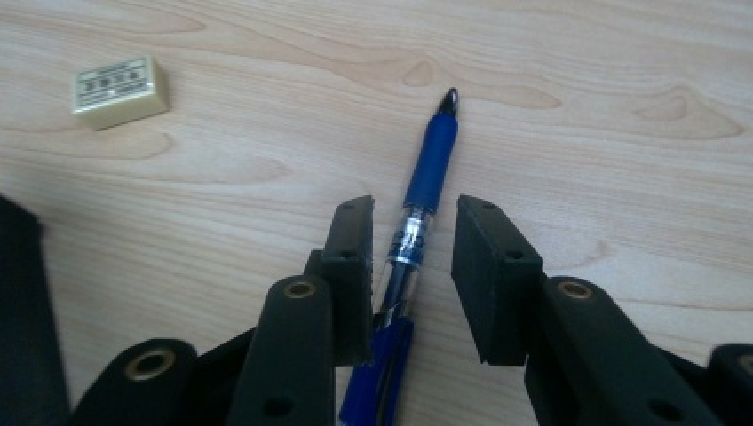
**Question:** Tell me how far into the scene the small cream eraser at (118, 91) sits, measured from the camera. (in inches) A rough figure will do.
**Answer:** 6 in

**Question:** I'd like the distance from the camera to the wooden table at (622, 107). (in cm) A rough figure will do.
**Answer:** 15 cm

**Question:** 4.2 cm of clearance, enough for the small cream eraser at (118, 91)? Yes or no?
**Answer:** yes

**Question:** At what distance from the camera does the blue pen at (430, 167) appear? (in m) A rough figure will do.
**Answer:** 0.14 m

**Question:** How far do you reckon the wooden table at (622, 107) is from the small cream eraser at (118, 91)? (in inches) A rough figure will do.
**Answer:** 8 in

